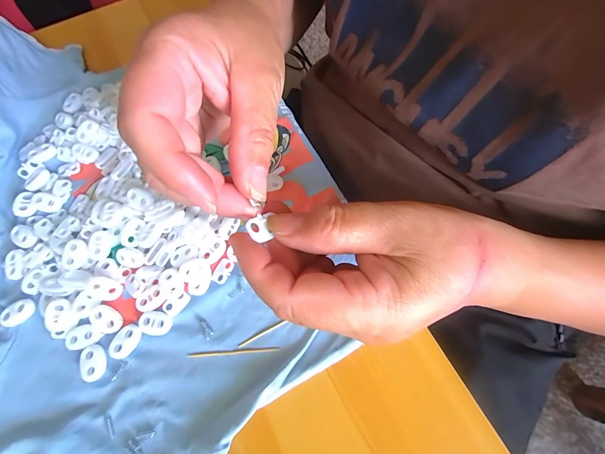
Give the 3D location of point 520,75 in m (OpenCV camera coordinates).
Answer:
(0.104, -0.073, 0.140)

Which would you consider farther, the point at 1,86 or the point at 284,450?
the point at 1,86

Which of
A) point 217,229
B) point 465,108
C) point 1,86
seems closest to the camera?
point 465,108

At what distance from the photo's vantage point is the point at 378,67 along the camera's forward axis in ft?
0.63

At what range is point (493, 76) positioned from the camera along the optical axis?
149 mm

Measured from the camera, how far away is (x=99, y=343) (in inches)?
7.96

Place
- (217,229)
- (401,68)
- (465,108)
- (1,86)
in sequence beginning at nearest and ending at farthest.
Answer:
(465,108) → (401,68) → (217,229) → (1,86)

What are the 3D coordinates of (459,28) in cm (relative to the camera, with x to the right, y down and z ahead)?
(8.3, -10.5, 15.5)

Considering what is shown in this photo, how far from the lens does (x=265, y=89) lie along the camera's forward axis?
0.14m

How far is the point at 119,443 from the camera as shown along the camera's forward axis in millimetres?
180

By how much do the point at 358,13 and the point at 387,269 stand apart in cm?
17.0

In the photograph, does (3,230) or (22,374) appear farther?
(3,230)

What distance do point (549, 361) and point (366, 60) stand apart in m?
0.32

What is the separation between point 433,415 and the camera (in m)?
0.18

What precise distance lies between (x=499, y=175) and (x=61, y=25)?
464 millimetres

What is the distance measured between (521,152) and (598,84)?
3.8 cm

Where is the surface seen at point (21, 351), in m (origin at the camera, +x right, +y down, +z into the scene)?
(-0.194, 0.086, 0.202)

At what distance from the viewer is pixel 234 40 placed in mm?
132

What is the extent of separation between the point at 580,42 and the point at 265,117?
0.14 metres

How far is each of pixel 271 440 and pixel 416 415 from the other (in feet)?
0.30

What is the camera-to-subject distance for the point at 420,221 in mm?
124

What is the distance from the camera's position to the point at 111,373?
19.4cm
